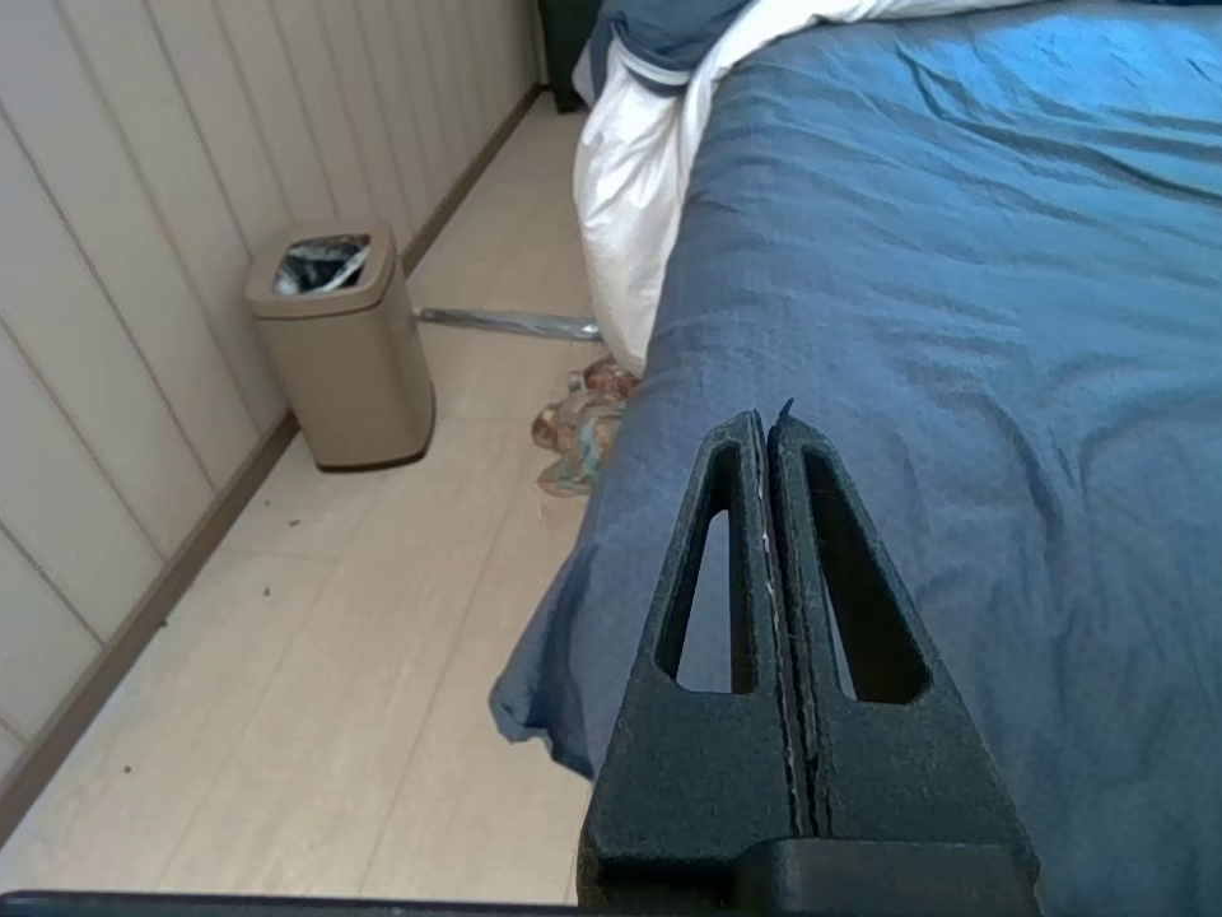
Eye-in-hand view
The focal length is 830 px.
1. To move the beige waste bin at 341,335 off the picture by the shortest route, should it be slid right or left?
left
2. Sorting the image centre and the beige waste bin at 341,335 by x descending, which comes first, the centre or the object?
the centre
